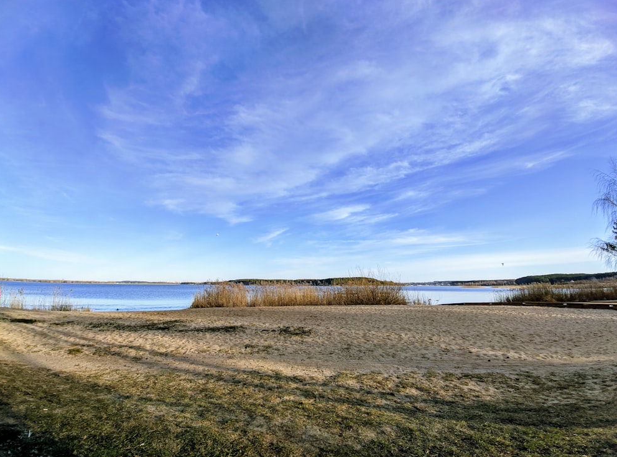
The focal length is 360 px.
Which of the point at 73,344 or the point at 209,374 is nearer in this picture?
the point at 209,374

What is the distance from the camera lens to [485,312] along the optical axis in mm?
12904

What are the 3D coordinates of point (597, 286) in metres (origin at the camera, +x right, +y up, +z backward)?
(18.13, -3.67, -22.74)

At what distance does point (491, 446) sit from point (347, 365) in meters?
3.24

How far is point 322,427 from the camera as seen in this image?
325 centimetres

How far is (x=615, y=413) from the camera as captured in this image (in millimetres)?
3644

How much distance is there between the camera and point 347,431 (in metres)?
3.17

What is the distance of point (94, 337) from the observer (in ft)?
27.5

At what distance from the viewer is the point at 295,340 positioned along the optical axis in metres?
8.19

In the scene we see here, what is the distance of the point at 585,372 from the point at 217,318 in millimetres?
9702

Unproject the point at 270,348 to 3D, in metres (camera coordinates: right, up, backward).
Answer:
(-0.77, -2.44, -7.31)

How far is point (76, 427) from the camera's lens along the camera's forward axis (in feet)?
10.2

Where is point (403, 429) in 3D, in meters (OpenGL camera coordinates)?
(0.85, -1.81, -3.23)

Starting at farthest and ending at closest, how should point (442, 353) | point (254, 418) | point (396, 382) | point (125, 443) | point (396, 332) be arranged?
1. point (396, 332)
2. point (442, 353)
3. point (396, 382)
4. point (254, 418)
5. point (125, 443)

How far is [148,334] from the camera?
347 inches

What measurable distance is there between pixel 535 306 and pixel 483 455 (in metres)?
16.4

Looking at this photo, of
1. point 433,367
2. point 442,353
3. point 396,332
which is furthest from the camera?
point 396,332

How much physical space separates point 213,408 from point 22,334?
7.41m

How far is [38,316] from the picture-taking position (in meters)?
11.6

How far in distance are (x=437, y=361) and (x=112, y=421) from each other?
5097 millimetres

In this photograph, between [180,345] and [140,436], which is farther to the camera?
[180,345]

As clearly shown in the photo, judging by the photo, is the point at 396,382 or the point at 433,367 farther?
the point at 433,367

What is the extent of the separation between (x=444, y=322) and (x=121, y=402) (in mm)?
9177
